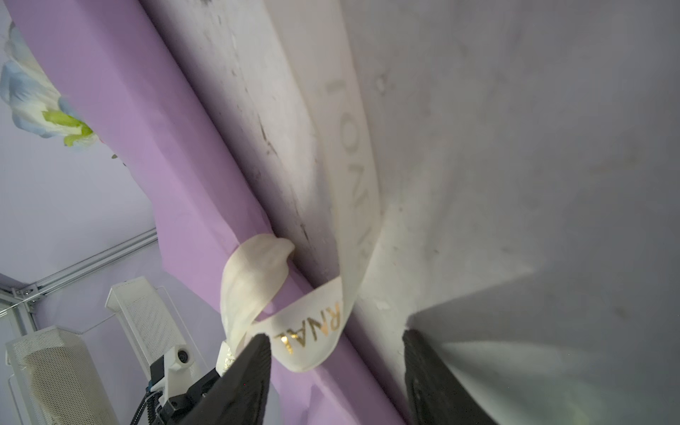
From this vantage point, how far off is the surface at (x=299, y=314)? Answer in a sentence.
The camera sees the surface at (x=299, y=314) at a depth of 10.1 cm.
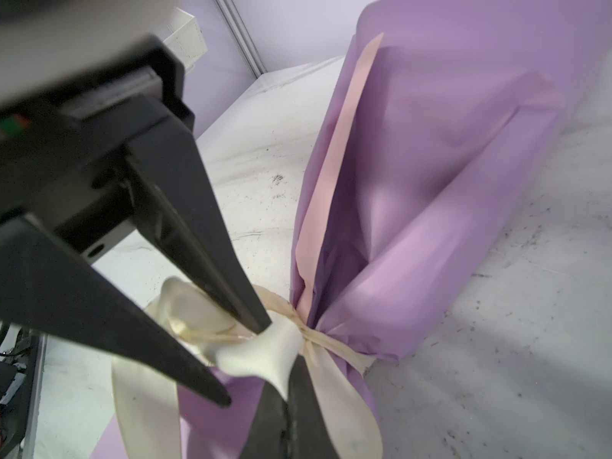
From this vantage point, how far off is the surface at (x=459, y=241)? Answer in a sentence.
The camera sees the surface at (x=459, y=241) at a depth of 13.2 cm.
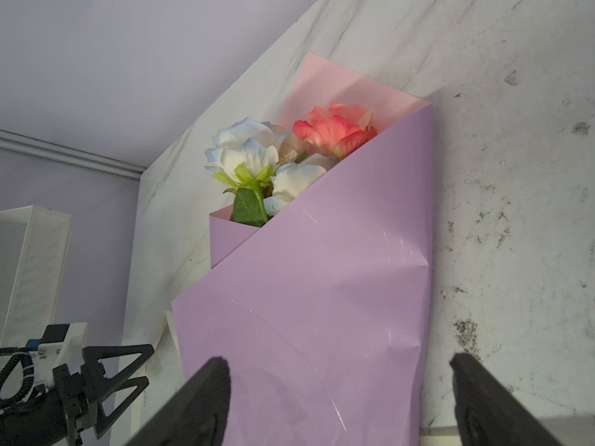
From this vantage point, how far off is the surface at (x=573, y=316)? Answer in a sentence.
The camera sees the surface at (x=573, y=316) at a depth of 14.7 cm.
